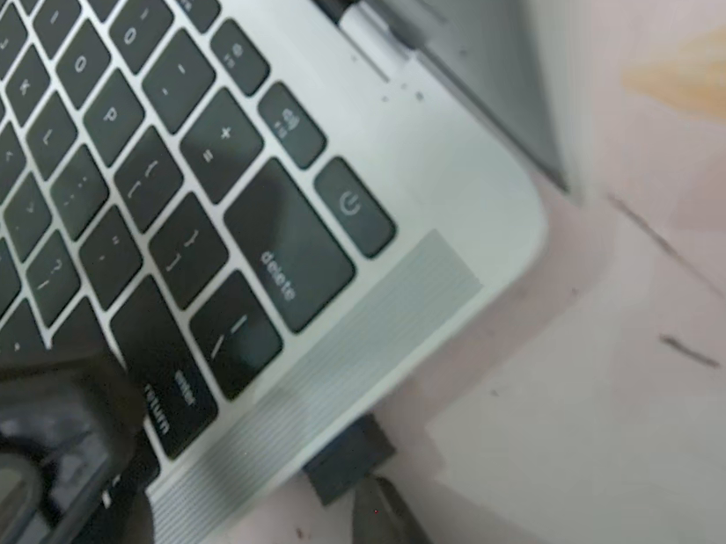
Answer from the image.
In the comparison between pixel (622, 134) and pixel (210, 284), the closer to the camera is pixel (622, 134).
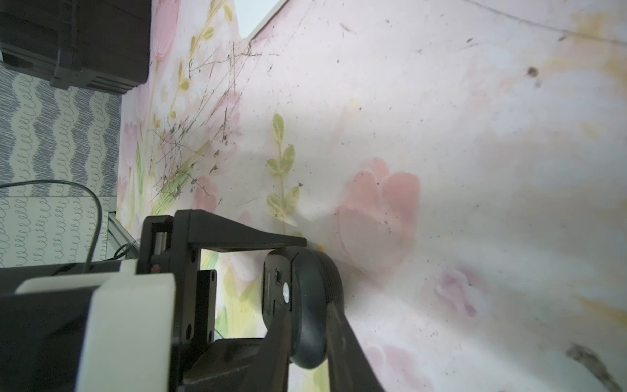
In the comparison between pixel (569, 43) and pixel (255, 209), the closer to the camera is pixel (569, 43).
